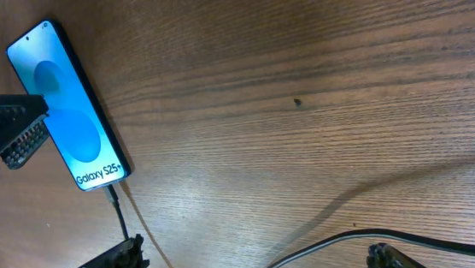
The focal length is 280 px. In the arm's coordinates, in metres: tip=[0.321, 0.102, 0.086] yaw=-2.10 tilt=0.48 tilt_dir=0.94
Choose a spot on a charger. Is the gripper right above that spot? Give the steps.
Charger: at (431, 240)
Going straight down, the gripper lands at: (329, 158)
Error right in the picture ~ 0.064 m
Error up in the picture ~ -0.039 m
Picture right, in the arm's axes = (cos(yaw), sin(yaw)) = (cos(-2.10), sin(-2.10)) = (-0.505, -0.863)
Picture up, in the arm's axes = (-sin(yaw), cos(yaw)) = (0.863, -0.505)
Move = error right * picture right + error up * picture up = 0.064 * (-0.505, -0.863) + (-0.039) * (0.863, -0.505) = (-0.066, -0.036) m
Target = tip + move = (0.321, 0.102) + (-0.066, -0.036) = (0.255, 0.066) m
Length of the move = sqrt((-0.066)**2 + (-0.036)**2) = 0.075 m
Lined up (within 0.02 m)? 0.075 >= 0.02, so no
